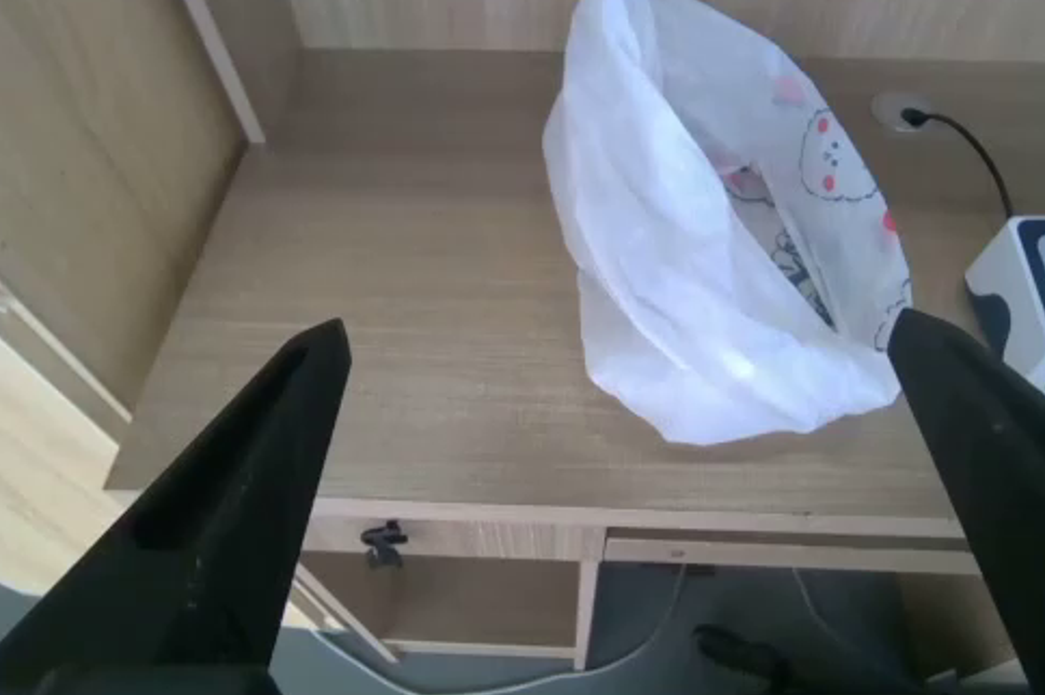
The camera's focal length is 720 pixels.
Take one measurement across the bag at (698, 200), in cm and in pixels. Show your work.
Physical size ≈ 22.3 cm
Endpoints: (563, 228), (864, 167)
Apparent size = √((864 − 563)² + (228 − 167)²) = 307 px
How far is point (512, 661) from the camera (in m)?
1.054
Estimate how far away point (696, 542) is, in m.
0.522
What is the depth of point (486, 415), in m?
0.470
